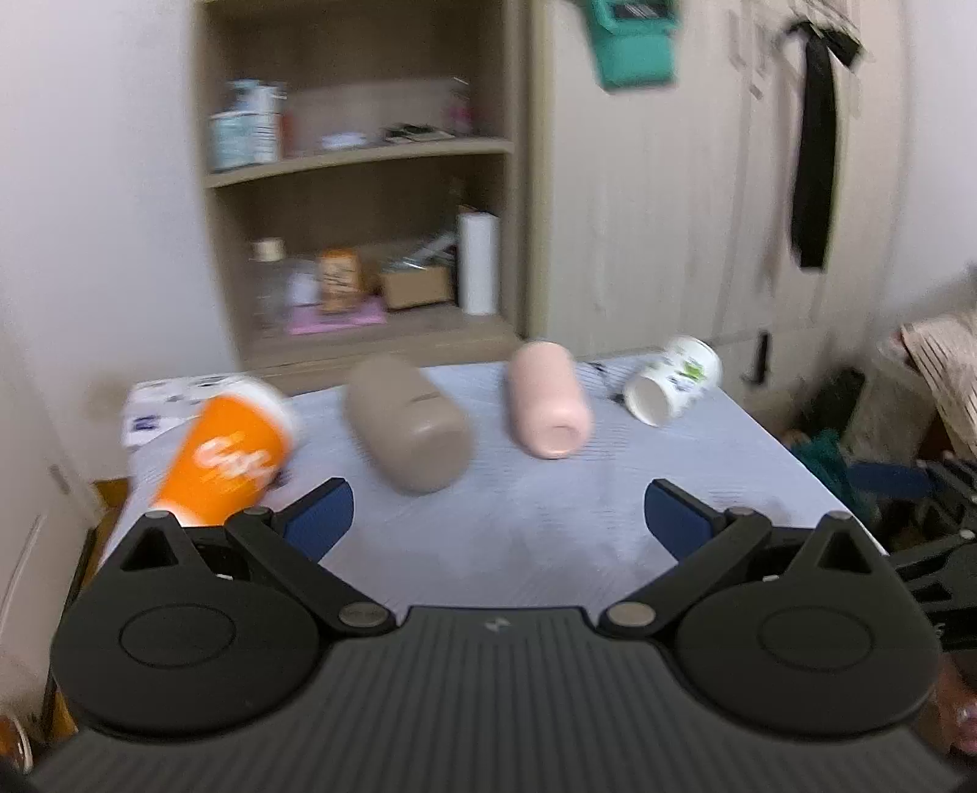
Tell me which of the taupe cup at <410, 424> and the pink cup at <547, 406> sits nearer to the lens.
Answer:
taupe cup
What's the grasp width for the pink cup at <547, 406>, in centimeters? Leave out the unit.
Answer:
6.9
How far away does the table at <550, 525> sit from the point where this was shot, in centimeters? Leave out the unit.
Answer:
31.5
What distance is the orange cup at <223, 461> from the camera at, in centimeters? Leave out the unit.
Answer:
27.8
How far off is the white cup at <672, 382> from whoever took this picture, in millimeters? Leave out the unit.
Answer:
393
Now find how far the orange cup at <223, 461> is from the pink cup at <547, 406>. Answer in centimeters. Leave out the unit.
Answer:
24.9
